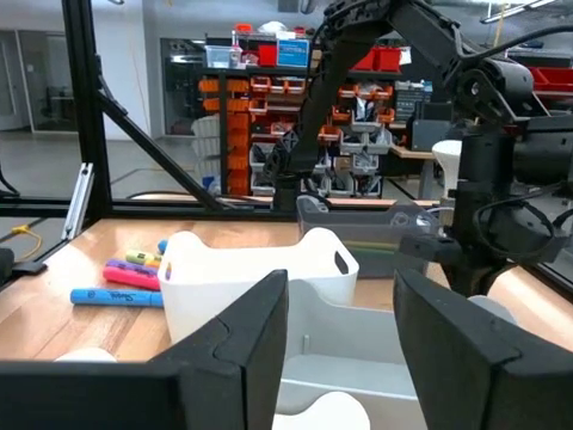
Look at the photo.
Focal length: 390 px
**Question:** If you stretched a string from the white tray at x=201, y=287 straight to the spot at pixel x=104, y=394, how long would it be, in m?
**Answer:** 0.334

**Question:** Depth estimate for the spot at pixel x=104, y=394, please. I need it in m.
**Answer:** 0.036

**Question:** What's the camera depth reading for the white tray at x=201, y=287, in m?
**Answer:** 0.360

**Question:** In this picture, how far from the camera is the spot at pixel x=166, y=31, in m?
**Answer:** 4.709

**Question:** the camera and the spot at pixel x=392, y=294 more than 0.3 meters apart?
**Answer:** yes

**Question:** Out of the spot at pixel x=399, y=356 and the spot at pixel x=562, y=91, which is closer in?
**Answer:** spot at pixel x=399, y=356

